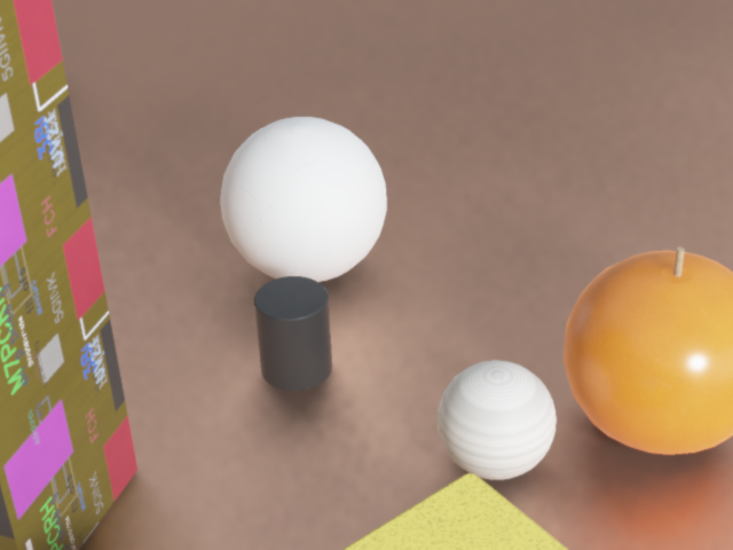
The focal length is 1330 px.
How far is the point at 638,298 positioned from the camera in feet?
1.41

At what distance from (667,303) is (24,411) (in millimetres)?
201

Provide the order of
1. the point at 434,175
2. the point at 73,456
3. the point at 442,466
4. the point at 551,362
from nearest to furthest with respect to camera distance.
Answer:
the point at 73,456 → the point at 442,466 → the point at 551,362 → the point at 434,175

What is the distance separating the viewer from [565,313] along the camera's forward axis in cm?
52.5

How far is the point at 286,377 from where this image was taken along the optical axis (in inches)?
19.24

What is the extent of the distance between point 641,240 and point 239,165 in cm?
17.6

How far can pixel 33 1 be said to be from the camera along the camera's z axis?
35.2cm

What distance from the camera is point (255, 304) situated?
1.577ft

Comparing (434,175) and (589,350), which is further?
(434,175)

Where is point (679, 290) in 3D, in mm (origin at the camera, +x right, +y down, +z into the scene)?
(101, 5, 428)

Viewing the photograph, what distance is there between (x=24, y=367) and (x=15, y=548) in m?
0.06

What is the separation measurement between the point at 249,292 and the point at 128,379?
0.220 feet

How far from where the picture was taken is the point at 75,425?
0.41m

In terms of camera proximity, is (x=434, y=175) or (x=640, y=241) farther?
(x=434, y=175)

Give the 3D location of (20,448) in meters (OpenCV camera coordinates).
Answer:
(-0.100, 0.050, 0.387)

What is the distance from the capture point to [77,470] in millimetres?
421

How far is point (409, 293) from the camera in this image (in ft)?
1.77
